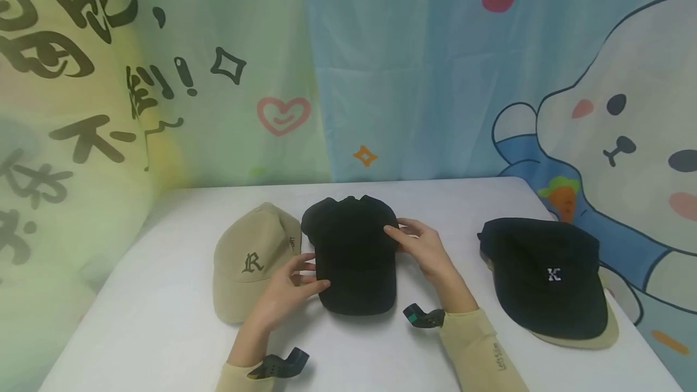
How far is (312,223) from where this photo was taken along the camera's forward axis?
0.517m

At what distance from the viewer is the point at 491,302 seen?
50.0cm

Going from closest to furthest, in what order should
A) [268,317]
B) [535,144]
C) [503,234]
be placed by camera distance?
[268,317]
[503,234]
[535,144]

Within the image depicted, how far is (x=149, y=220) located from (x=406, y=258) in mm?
610

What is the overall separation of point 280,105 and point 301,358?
1.701 ft

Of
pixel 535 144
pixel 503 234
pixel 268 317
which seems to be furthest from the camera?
pixel 535 144

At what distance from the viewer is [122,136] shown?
497mm

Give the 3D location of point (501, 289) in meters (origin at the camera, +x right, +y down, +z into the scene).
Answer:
(0.304, 0.195, 0.505)

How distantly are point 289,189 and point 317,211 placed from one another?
10.17 inches

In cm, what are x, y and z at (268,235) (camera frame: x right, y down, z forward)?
(-13.9, 8.6, 52.8)

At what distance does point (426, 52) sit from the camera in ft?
1.564

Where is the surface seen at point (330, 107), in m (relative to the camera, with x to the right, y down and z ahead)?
(-0.019, -0.209, 0.572)

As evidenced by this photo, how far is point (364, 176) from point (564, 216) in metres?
0.499

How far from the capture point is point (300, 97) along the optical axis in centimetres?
57.8

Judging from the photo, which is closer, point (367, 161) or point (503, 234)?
point (503, 234)

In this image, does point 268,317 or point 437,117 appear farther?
point 437,117

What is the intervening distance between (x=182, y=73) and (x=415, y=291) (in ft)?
2.113

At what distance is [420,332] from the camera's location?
45.7cm

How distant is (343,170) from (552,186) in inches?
20.25

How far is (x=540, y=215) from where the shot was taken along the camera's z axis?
623 millimetres

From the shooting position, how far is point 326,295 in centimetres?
46.7

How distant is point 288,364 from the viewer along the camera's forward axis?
0.378 m
